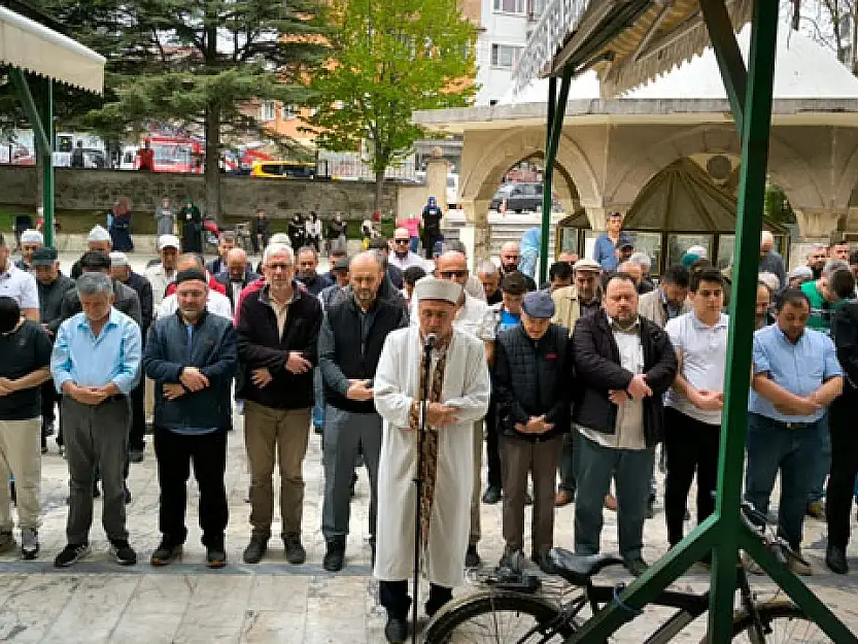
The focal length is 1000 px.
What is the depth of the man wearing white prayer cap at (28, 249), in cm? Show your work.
Endpoints: (37, 230), (17, 266)
Physical size ≈ 38.6 cm
Apparent size = √((37 - 17)² + (266 - 230)²) = 41 px
Depth = focal length · physical size / apparent size = 1000 · 38.6 / 41 = 941.5 cm
